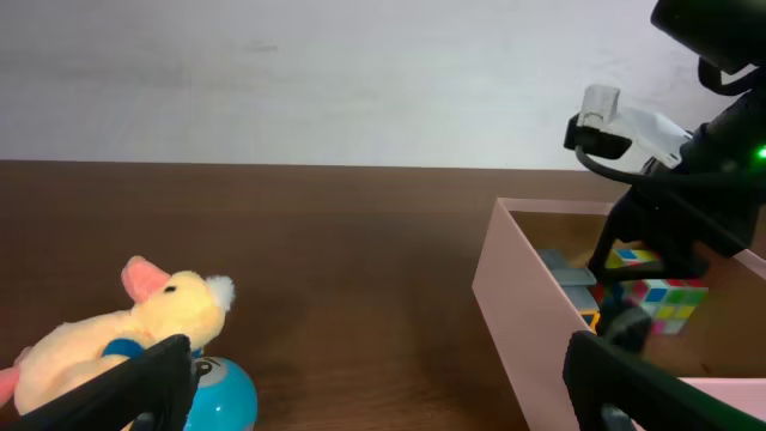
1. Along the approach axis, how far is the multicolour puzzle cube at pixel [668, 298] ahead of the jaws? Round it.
20cm
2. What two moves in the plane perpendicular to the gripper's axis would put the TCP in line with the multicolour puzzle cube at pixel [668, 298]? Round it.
25cm to the right, 14cm down
